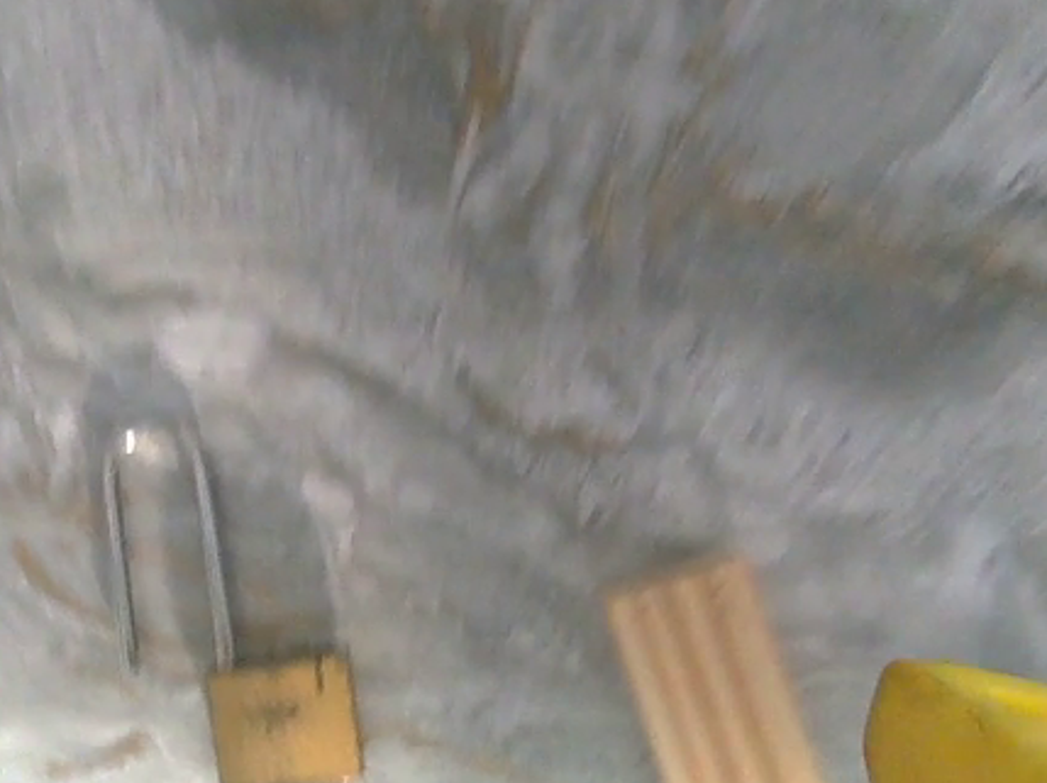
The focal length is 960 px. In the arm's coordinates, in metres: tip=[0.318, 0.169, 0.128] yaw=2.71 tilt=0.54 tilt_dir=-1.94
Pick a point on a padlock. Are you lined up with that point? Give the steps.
Padlock: pixel (281, 715)
Going straight down, the gripper lands at: (426, 574)
Error right in the image ~ -0.029 m
Error up in the image ~ -0.027 m
Image right, in the arm's axes = (cos(yaw), sin(yaw)) = (cos(2.71), sin(2.71)) = (-0.908, 0.418)
Image up, in the arm's axes = (-sin(yaw), cos(yaw)) = (-0.418, -0.908)
Move = error right * image right + error up * image up = -0.029 * (-0.908, 0.418) + (-0.027) * (-0.418, -0.908) = (0.038, 0.012) m
Goal = tip + move = (0.318, 0.169) + (0.038, 0.012) = (0.356, 0.181) m
Length of the move = sqrt(0.038**2 + 0.012**2) = 0.040 m
Lined up (within 0.02 m)? 0.040 >= 0.02, so no
